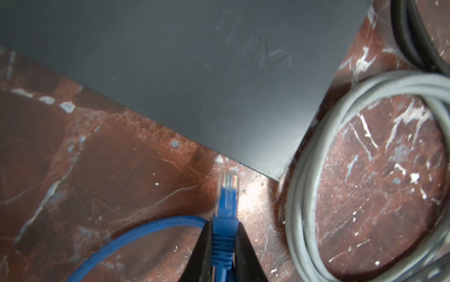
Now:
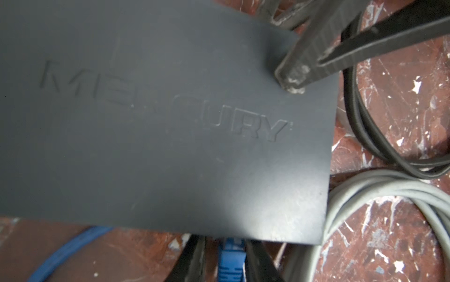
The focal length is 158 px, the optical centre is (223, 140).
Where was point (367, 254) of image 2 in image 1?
[388, 167]
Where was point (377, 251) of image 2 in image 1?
[397, 165]
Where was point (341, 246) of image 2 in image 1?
[365, 161]
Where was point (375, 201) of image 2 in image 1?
[402, 120]
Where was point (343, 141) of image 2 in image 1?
[379, 58]
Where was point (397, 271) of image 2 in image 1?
[412, 181]
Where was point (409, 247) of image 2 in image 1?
[427, 161]
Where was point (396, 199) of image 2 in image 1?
[423, 117]
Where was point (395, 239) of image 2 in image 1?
[415, 154]
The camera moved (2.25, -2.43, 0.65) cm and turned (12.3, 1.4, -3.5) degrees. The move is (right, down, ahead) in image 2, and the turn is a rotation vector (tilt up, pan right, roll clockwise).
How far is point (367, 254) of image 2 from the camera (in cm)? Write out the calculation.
In image 1: (388, 167)
Lens distortion: small, but non-square pixels can throw off triangulation
Depth by eye ≈ 12.3 cm
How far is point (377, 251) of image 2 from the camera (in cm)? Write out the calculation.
In image 1: (397, 165)
Lens distortion: small, but non-square pixels can throw off triangulation
Depth by eye ≈ 12.5 cm
